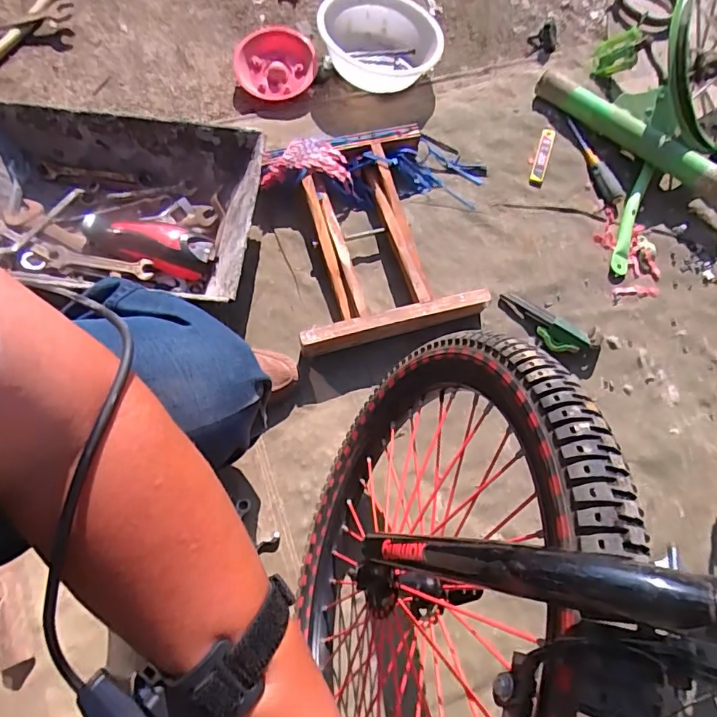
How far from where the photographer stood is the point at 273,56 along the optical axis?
3.316 feet

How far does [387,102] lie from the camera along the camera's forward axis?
102.8 cm

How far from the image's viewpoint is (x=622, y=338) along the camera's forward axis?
2.752 feet

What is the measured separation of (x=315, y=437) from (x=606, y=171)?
73.1 centimetres

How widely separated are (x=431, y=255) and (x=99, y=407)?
0.728m

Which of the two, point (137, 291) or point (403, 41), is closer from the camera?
point (137, 291)

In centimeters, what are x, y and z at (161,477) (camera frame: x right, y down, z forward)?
(-9.7, 5.8, 24.3)

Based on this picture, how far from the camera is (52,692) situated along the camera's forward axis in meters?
0.627

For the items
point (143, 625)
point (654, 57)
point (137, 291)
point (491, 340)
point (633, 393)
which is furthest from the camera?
point (654, 57)

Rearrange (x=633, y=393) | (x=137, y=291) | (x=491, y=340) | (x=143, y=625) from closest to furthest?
(x=143, y=625), (x=137, y=291), (x=491, y=340), (x=633, y=393)

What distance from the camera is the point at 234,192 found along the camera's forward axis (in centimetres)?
85.2

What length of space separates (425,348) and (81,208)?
70.2cm

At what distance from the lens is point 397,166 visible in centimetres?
89.7

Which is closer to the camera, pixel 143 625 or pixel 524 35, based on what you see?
pixel 143 625

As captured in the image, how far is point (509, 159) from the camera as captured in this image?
37.11 inches

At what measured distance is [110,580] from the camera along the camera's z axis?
23.5 centimetres

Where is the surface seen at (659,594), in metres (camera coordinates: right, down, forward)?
(0.137, 0.107, 0.225)

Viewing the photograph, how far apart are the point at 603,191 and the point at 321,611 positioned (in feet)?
2.797

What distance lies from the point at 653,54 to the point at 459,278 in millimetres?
636

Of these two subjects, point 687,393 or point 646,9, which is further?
point 646,9

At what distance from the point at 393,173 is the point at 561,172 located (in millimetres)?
323

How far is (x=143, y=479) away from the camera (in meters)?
0.236

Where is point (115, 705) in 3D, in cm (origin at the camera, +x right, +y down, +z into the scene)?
(-12.1, 17.3, 24.6)
